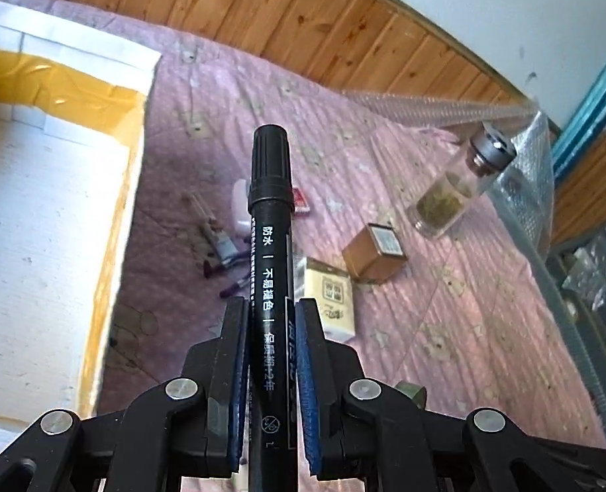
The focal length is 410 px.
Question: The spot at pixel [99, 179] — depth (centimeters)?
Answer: 33.8

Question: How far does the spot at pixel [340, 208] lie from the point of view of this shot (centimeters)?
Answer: 52.2

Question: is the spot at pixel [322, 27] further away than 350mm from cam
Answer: yes

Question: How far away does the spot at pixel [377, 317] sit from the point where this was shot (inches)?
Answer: 17.0

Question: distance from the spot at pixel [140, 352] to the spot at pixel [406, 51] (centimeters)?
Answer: 73.0

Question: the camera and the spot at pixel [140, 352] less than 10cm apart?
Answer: no

